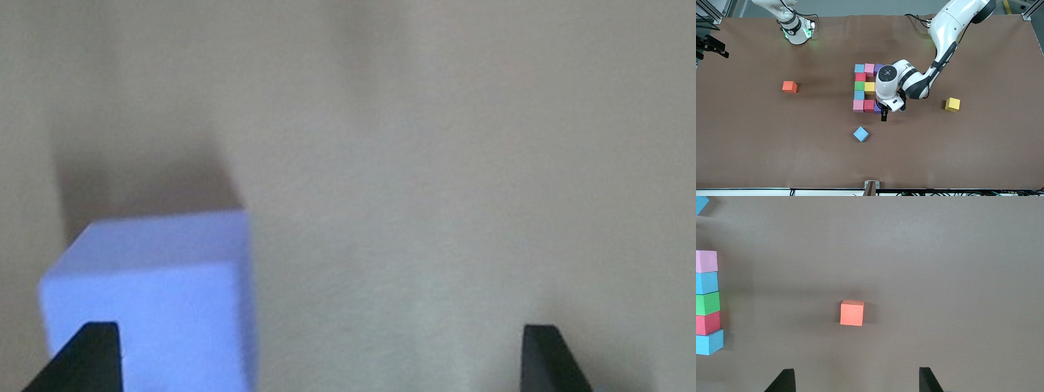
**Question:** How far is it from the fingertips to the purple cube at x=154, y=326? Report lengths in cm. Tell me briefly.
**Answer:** Around 6.0 cm to the purple cube at x=154, y=326.

